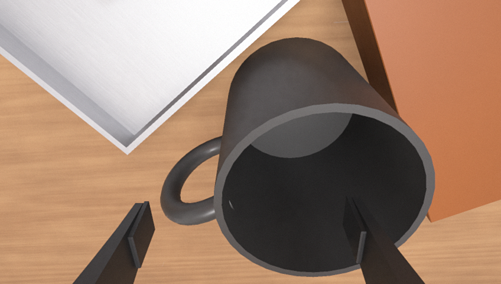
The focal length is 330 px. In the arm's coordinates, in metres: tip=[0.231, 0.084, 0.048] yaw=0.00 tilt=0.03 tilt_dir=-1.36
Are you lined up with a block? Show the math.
Block: at (440, 87)
Where the gripper would land: (248, 108)
Gap right in the image ≈ 0.090 m
Gap up in the image ≈ 0.025 m
Image right, in the arm's axes = (cos(yaw), sin(yaw)) = (cos(0.00), sin(0.00)) = (1.000, 0.000)
Image up, in the arm's axes = (-sin(yaw), cos(yaw)) = (0.000, 1.000)
Move = gap right * image right + gap up * image up = 0.090 * (1.000, 0.000) + 0.025 * (0.000, 1.000) = (0.090, 0.025) m
Goal = tip + move = (0.231, 0.084) + (0.090, 0.025) = (0.321, 0.109) m
Distance to move = sqrt(0.090^2 + 0.025^2) = 0.093 m
Lined up (within 0.02 m)? 0.093 >= 0.02, so no
